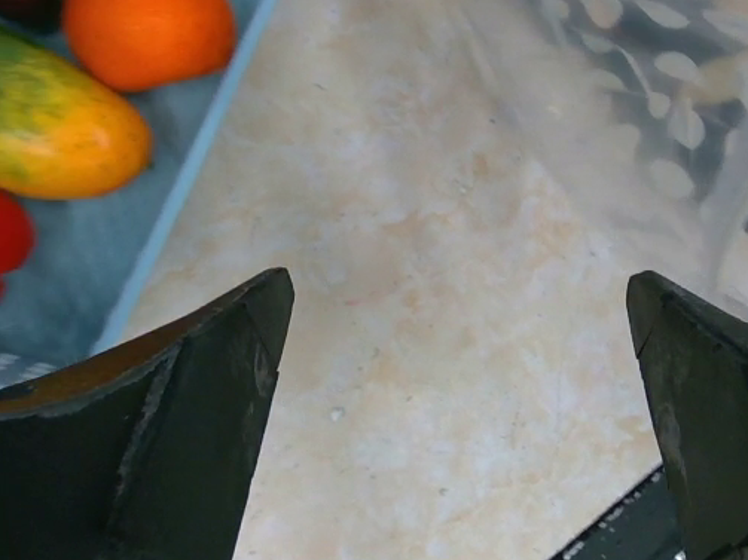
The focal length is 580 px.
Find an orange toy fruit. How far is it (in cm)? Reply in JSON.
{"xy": [146, 24], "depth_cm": 26.6}
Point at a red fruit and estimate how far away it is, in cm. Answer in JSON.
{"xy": [5, 239], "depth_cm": 24.9}
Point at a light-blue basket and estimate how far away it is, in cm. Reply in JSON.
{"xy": [64, 311], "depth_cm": 29.1}
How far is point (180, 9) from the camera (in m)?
0.27
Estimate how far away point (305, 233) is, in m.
0.36
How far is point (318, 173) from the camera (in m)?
0.37
